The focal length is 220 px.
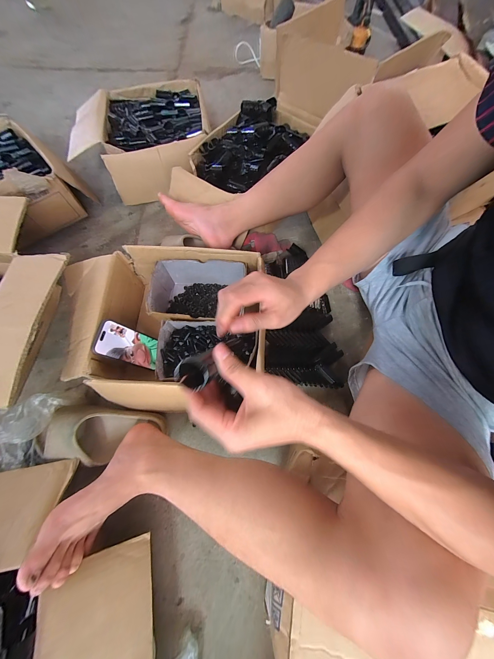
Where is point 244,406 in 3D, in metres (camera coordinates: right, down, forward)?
(-0.003, 0.076, 0.217)

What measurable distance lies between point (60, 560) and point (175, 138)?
99.4 cm

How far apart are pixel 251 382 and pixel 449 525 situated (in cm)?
21.7

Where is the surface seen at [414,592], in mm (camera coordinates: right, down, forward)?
(150, 235, 196)

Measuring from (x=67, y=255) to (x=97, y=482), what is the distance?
427mm

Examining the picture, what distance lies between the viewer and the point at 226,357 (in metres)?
0.23

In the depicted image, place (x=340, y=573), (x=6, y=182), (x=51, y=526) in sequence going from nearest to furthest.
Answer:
(x=340, y=573) → (x=51, y=526) → (x=6, y=182)

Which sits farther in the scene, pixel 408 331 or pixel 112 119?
pixel 112 119

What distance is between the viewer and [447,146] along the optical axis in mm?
255

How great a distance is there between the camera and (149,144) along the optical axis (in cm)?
65.2

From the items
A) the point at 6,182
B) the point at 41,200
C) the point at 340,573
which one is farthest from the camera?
the point at 41,200

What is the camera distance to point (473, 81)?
1.677 feet

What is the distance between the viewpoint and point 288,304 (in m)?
0.28

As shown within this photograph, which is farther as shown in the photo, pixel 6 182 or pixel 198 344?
pixel 6 182

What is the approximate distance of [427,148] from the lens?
282 mm

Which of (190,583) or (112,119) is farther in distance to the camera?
(112,119)

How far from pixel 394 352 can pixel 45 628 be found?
639 mm

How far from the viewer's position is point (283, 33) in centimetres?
54.7

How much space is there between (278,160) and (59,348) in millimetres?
767

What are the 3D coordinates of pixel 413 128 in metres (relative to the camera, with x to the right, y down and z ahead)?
(0.290, -0.350, 0.382)

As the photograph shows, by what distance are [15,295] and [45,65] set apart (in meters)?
1.47

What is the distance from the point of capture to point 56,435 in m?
0.40

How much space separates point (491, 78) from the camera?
216mm
